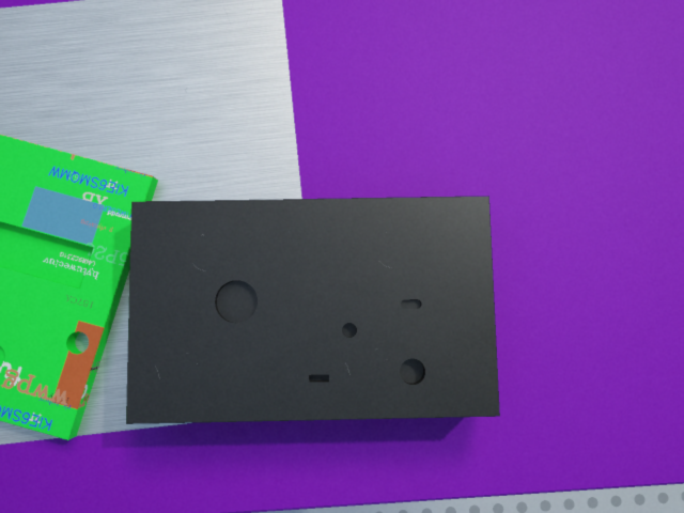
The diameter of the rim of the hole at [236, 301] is 1 inch.
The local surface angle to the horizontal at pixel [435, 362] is 0°.
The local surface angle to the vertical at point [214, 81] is 90°.
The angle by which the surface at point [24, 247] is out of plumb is 90°.
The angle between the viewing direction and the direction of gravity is 6°.
